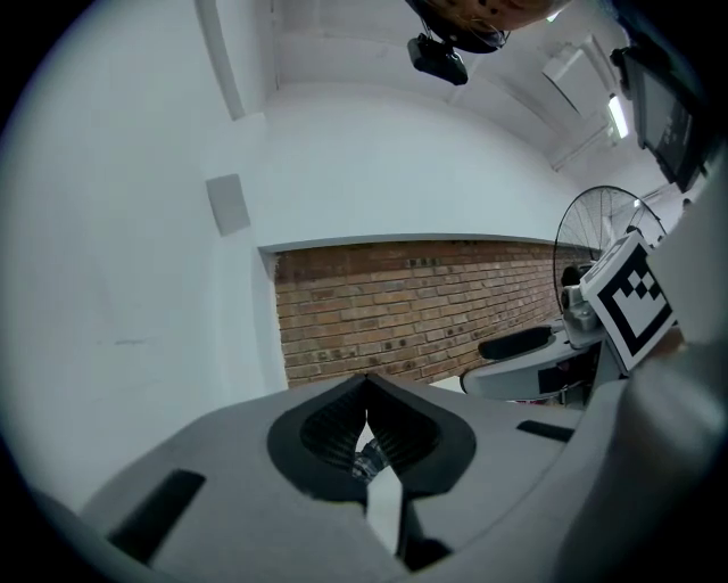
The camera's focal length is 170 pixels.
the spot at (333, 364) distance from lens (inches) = 30.2
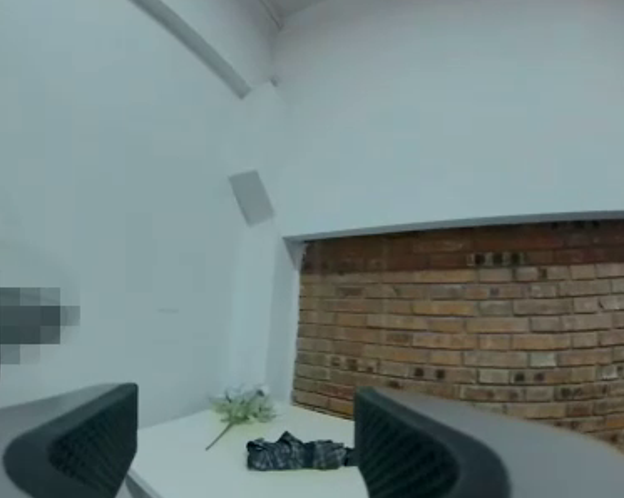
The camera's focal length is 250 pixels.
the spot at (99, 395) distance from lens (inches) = 2.1
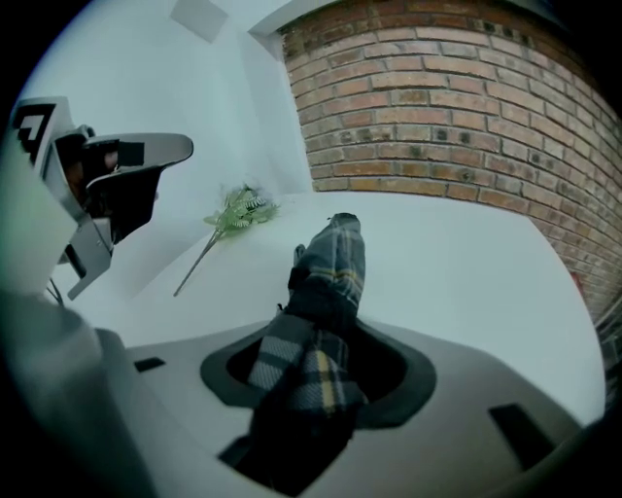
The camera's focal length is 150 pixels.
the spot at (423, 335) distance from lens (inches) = 3.9
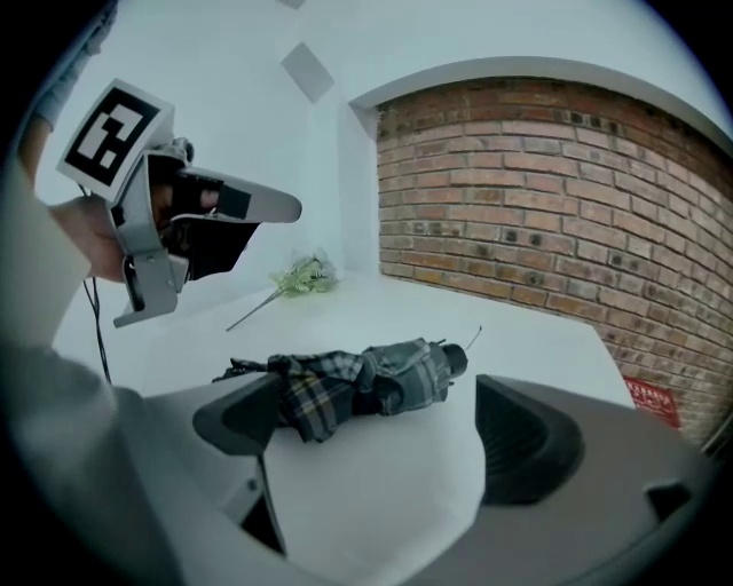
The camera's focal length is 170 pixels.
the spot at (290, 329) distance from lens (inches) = 11.2
